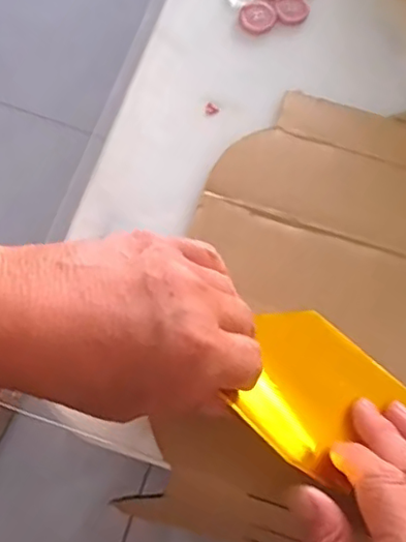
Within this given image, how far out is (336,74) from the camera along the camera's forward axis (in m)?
0.414

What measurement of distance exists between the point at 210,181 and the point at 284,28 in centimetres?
13.5

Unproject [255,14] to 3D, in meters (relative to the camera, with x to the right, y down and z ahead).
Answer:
(0.037, -0.179, 0.421)

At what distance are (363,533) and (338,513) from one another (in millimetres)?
15

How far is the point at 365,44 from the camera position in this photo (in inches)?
16.73

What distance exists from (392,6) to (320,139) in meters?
0.134

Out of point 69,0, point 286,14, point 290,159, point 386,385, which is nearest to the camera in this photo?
point 386,385

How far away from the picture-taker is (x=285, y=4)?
424 millimetres

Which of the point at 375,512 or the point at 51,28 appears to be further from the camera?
the point at 51,28

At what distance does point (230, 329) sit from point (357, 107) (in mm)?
218

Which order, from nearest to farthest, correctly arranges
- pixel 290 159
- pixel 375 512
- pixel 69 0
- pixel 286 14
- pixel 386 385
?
pixel 375 512 < pixel 386 385 < pixel 290 159 < pixel 286 14 < pixel 69 0

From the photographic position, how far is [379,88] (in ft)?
1.357

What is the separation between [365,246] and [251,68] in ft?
0.469

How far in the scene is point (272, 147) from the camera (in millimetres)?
385

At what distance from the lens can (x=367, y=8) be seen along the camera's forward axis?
1.432 ft

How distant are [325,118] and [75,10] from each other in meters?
1.052

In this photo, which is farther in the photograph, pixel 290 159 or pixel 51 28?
pixel 51 28

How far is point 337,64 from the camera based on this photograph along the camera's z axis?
0.417 metres

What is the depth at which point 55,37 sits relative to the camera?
50.73 inches

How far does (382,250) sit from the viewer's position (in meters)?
0.372

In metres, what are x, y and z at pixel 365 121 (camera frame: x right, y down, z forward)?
(0.107, -0.099, 0.402)

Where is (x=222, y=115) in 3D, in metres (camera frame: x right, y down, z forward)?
(0.013, -0.102, 0.397)
